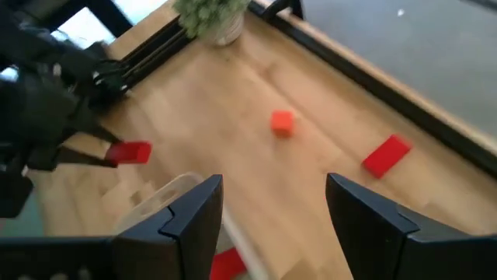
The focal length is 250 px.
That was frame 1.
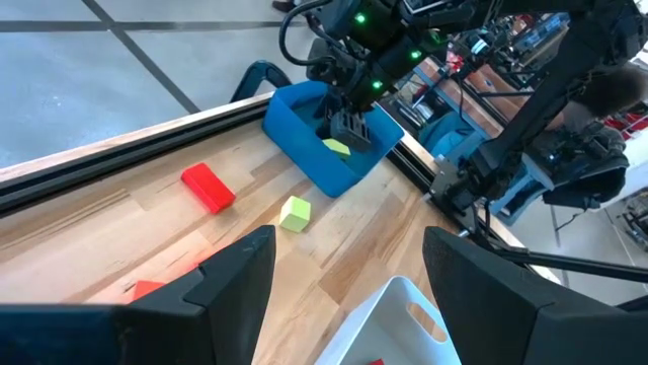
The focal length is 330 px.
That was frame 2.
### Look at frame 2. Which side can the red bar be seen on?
left

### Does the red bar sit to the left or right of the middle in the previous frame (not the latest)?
right

